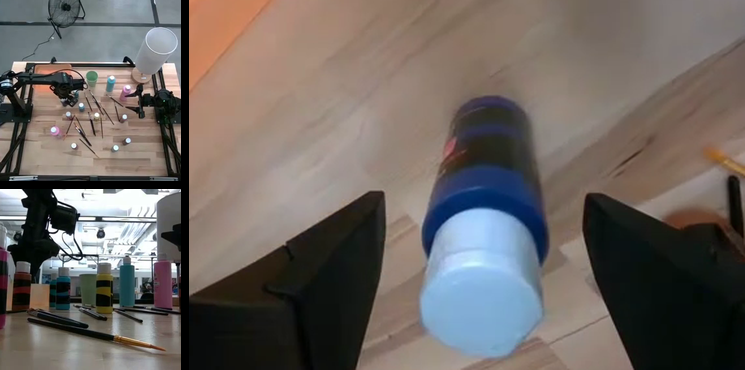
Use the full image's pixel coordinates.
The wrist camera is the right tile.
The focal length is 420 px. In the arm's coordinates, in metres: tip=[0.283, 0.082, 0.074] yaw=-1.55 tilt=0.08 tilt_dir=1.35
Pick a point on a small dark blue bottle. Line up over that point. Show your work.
Small dark blue bottle: at (478, 220)
Where the gripper would land: (484, 218)
Offset right in the image: about -0.002 m
Offset up in the image: about 0.007 m
Image right, in the arm's axes = (cos(yaw), sin(yaw)) = (cos(-1.55), sin(-1.55)) = (0.021, -1.000)
Image up, in the arm's axes = (-sin(yaw), cos(yaw)) = (1.000, 0.021)
Move = offset right * image right + offset up * image up = -0.002 * (0.021, -1.000) + 0.007 * (1.000, 0.021) = (0.007, 0.002) m
Goal = tip + move = (0.283, 0.082) + (0.007, 0.002) = (0.290, 0.084) m
Length of the move = sqrt(0.007^2 + 0.002^2) = 0.007 m
Lined up already (within 0.02 m)? 0.007 < 0.02, so yes
